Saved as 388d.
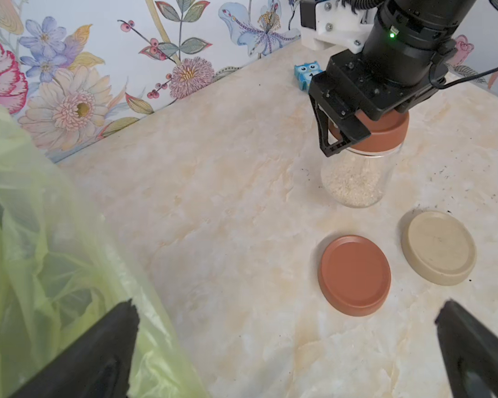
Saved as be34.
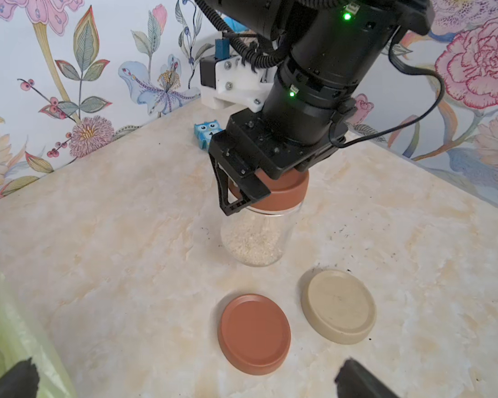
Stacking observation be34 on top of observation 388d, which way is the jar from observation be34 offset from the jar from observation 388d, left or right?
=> Left.
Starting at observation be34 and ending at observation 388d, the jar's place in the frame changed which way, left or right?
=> Right.
